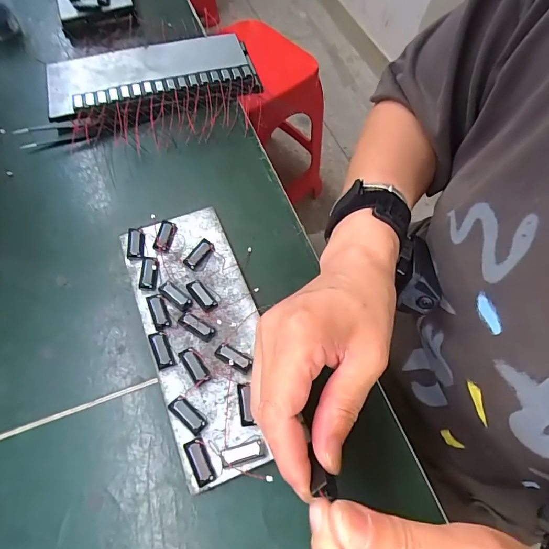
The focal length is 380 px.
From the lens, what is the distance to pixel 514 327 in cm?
22.9

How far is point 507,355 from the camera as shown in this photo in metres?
0.237

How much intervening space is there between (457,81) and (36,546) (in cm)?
39.9

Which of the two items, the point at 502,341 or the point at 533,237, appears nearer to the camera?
the point at 533,237

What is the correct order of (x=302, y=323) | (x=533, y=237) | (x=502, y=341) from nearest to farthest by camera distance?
(x=302, y=323) < (x=533, y=237) < (x=502, y=341)

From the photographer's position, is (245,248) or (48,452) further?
(245,248)

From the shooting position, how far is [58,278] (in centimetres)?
30.4

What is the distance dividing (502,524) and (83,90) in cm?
60.4

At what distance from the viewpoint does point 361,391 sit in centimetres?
19.9

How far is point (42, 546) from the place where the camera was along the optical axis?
224mm

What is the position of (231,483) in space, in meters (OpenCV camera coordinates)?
(-0.027, 0.132, 0.242)

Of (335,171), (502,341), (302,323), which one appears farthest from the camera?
(335,171)

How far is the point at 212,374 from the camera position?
26.8 cm

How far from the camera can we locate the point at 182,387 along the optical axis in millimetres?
264

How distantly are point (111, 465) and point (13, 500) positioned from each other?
2.34 inches

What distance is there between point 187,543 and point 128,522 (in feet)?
0.126

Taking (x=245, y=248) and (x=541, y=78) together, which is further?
(x=245, y=248)

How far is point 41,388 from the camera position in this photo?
0.268m

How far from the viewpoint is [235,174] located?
36.0 cm

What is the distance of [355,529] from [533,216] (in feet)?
0.597

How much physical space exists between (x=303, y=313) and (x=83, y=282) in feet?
0.655

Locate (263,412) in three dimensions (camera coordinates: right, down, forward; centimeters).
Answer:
(-0.5, 6.4, 18.0)

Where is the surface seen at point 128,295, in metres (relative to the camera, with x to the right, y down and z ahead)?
(-0.114, 0.017, 0.299)
